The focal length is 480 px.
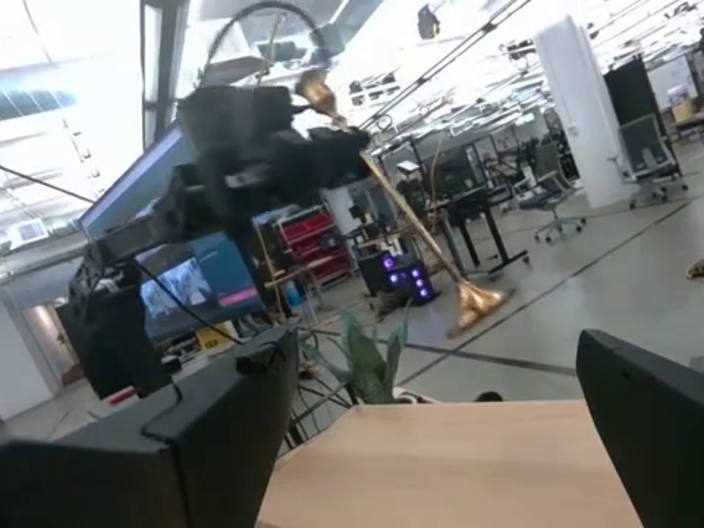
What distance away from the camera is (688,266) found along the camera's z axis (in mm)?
3237

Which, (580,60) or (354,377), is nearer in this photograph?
(354,377)

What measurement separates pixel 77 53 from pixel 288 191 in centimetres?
410.2

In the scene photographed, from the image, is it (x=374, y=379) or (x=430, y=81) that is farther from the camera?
(x=430, y=81)

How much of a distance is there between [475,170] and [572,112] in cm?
140.5

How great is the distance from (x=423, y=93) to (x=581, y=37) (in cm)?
177.2

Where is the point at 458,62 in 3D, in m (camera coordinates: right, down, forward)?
(1.170, -2.213, 5.152)

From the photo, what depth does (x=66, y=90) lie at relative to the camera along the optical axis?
3696 mm

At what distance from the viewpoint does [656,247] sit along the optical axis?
387.7 cm

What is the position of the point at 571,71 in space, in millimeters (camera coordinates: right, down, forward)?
(2454, -2161, 5132)

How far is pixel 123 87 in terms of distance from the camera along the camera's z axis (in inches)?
151.54

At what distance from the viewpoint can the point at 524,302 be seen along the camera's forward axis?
3.957 metres

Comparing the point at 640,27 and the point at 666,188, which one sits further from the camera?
the point at 666,188

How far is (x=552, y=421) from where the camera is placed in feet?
1.280

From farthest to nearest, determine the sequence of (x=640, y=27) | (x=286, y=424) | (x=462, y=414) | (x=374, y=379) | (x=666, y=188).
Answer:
(x=666, y=188) → (x=640, y=27) → (x=374, y=379) → (x=462, y=414) → (x=286, y=424)

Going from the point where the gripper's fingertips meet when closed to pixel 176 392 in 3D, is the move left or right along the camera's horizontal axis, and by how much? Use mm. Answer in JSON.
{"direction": "left", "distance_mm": 47}

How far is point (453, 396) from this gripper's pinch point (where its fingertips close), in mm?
3003

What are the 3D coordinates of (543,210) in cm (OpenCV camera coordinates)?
(242.7, -67.8, 586.4)

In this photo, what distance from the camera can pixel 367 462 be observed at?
18.13 inches

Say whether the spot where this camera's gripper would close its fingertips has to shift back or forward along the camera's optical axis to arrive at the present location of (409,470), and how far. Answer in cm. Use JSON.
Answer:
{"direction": "forward", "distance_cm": 30.8}

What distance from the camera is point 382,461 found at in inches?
17.76

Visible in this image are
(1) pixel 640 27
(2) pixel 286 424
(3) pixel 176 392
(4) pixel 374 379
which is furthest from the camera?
(1) pixel 640 27

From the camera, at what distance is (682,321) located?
2.542 m

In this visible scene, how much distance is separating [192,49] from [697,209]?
476.3 centimetres

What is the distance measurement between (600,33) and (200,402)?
5.964 meters

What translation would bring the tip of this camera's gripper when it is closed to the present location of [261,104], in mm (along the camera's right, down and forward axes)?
(-104, -167, 347)

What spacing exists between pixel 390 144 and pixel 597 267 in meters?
2.486
